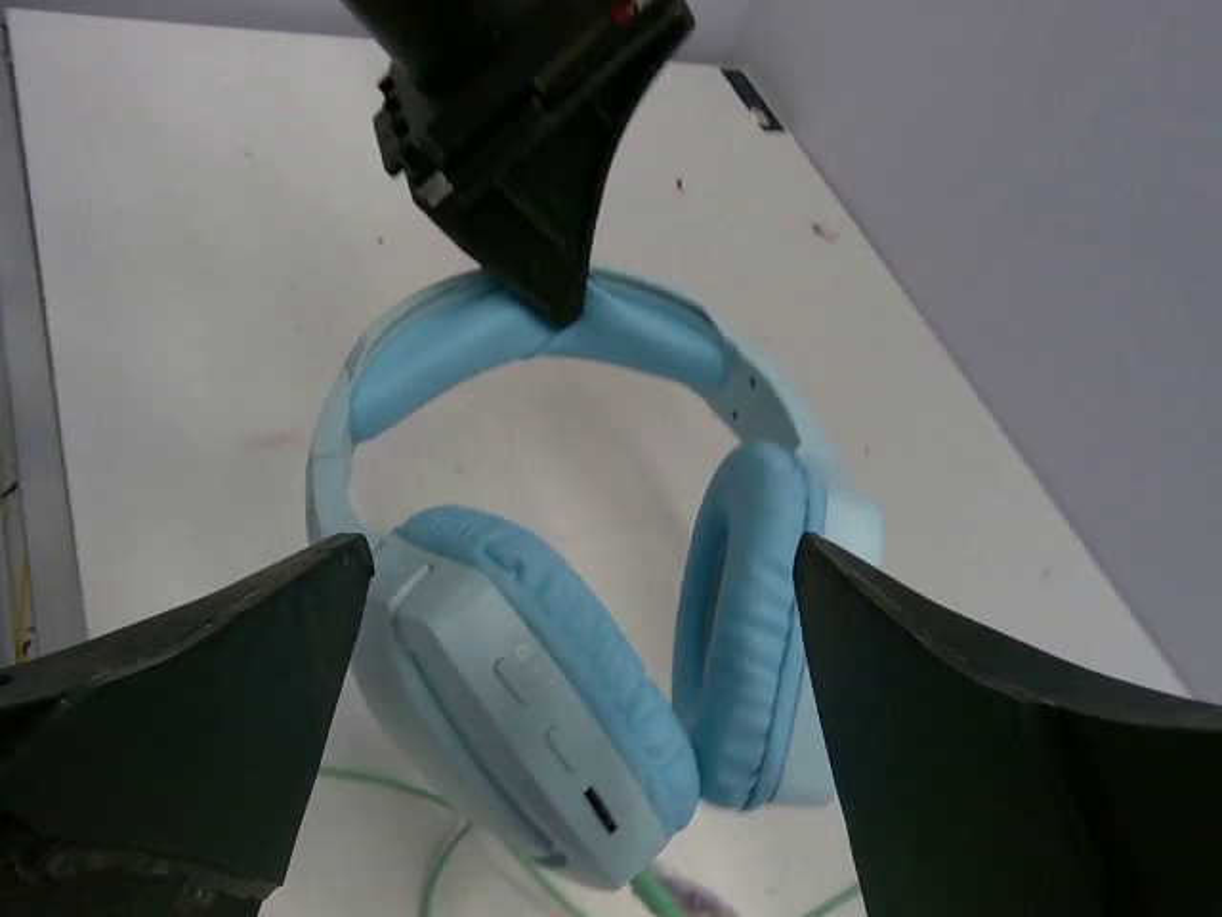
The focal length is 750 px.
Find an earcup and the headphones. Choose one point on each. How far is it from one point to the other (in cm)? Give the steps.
Earcup: pixel (545, 591), depth ≈ 18.6 cm
Headphones: pixel (493, 667), depth ≈ 17.7 cm
Difference across the image ≈ 2.0 cm
Depth difference = 18.6 - 17.7 = 0.9 cm
Distance = √(difference across the image² + depth difference²) = √(2.0² + 0.9²) = 2.2 cm
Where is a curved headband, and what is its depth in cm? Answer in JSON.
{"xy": [464, 325], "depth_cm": 27.2}
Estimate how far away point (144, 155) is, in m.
0.529
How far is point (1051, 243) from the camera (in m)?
0.617
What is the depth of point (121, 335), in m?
0.450
